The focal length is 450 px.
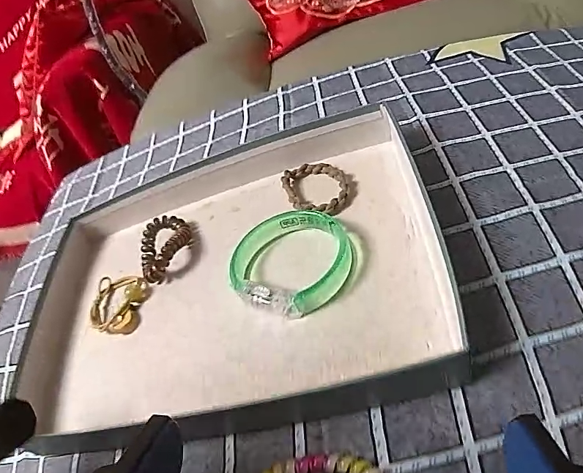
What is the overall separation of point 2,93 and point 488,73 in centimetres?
159.7

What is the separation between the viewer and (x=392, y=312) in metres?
0.230

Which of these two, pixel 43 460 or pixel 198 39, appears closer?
pixel 43 460

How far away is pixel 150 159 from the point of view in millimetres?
480

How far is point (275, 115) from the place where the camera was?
17.23 inches

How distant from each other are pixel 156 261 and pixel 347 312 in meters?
0.146

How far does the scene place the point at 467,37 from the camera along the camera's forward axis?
0.619 meters

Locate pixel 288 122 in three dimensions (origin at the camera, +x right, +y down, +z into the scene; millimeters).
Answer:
(-4, -107, 413)

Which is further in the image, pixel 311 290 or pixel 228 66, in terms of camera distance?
pixel 228 66

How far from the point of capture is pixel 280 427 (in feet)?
0.687

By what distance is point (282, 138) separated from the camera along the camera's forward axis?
13.20 inches

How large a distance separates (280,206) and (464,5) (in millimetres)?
631

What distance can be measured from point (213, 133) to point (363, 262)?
0.269m

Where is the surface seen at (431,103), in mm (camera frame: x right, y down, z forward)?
(114, -115, 356)

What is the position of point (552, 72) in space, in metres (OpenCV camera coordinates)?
(0.228, -0.158, 0.340)

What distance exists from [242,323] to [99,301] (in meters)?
0.132

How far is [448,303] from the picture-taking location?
0.657 feet

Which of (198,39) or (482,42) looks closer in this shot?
(482,42)

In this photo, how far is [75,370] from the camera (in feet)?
0.954

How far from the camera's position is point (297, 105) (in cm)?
43.9

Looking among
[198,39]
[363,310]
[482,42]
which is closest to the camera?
[363,310]

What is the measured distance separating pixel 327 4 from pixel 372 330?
0.772 meters

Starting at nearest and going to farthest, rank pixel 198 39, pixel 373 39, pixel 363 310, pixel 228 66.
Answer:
pixel 363 310 → pixel 373 39 → pixel 228 66 → pixel 198 39
